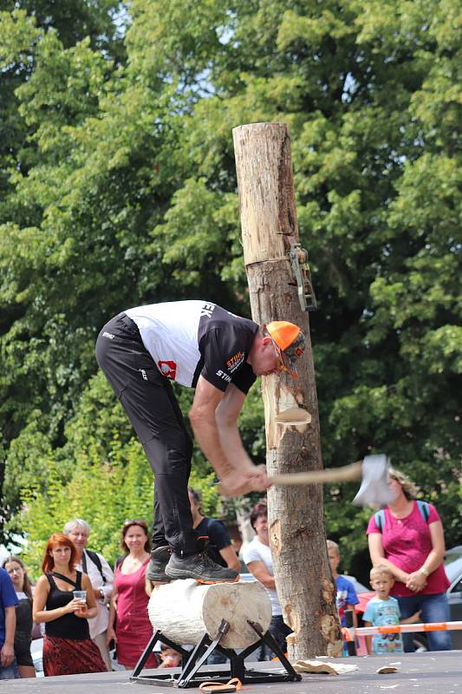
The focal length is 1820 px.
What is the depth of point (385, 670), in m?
9.126
